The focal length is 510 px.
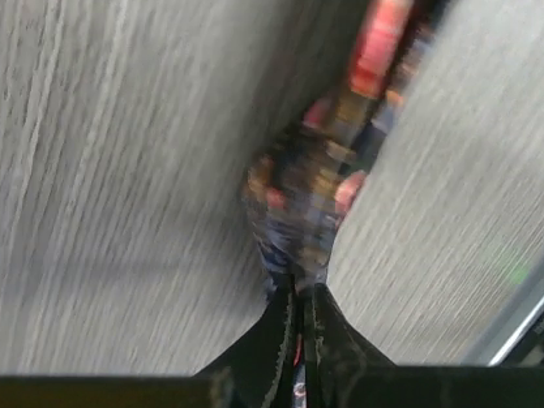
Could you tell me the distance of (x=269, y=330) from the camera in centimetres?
10.0

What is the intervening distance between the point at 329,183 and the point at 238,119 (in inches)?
1.07

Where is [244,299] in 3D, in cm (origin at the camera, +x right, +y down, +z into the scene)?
(-0.9, 3.1, 16.8)

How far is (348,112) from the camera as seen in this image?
123mm

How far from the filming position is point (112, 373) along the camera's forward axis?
0.532 feet

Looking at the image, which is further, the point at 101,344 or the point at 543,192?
the point at 543,192

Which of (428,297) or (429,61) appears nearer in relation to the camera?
(429,61)

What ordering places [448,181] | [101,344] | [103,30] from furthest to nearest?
[448,181]
[101,344]
[103,30]

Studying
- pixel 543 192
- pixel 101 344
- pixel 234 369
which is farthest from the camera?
pixel 543 192

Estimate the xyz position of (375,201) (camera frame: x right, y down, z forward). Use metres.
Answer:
(0.034, -0.001, 0.168)

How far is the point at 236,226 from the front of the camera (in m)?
0.148

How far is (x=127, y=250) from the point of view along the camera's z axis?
0.448 feet

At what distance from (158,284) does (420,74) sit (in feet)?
0.314

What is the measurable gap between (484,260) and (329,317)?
14.4 centimetres

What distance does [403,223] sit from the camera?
7.17 inches

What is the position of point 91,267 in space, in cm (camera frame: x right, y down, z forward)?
(-4.6, 1.7, 13.5)

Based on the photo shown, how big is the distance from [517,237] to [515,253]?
0.013m

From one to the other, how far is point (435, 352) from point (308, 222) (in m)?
0.167

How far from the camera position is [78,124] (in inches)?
4.41

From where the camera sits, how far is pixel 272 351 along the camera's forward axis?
0.090m

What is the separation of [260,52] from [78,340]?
9.4 centimetres

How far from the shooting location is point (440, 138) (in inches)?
6.45

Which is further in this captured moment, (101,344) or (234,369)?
(101,344)
